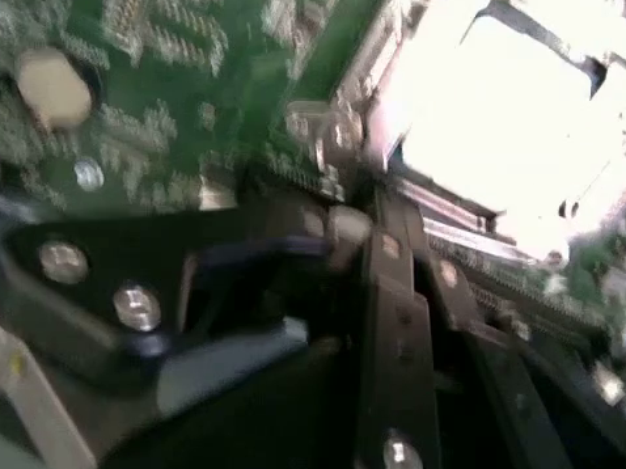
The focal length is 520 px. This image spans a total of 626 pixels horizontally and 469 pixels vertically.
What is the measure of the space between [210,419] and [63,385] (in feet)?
0.072

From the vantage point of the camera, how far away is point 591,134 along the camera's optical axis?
14.4 cm

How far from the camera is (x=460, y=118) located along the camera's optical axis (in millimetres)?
143

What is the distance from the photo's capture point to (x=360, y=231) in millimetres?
124

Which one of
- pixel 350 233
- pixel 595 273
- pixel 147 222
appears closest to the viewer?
pixel 147 222

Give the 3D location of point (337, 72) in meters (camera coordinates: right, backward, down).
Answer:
(0.007, -0.148, -0.046)

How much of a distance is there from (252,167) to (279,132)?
0.044 ft

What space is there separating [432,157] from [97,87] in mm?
99

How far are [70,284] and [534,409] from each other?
0.074 metres

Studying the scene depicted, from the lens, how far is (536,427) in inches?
3.08

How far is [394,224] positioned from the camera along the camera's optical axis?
0.426ft

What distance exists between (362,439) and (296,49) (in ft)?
0.371

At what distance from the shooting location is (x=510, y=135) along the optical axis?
0.474 ft

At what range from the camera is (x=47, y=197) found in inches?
6.87

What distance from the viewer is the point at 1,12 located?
0.487 feet

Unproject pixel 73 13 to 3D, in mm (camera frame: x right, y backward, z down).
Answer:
(-65, -147, -61)

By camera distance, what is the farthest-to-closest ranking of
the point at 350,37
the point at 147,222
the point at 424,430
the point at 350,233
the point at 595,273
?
1. the point at 595,273
2. the point at 350,37
3. the point at 350,233
4. the point at 147,222
5. the point at 424,430

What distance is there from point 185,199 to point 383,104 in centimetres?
7.1

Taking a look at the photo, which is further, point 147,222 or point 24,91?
point 24,91

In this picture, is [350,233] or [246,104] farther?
[246,104]

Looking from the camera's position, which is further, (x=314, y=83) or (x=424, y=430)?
(x=314, y=83)

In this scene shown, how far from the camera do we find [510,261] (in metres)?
0.172

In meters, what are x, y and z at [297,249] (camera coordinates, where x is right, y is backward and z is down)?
(-0.003, -0.110, 0.003)
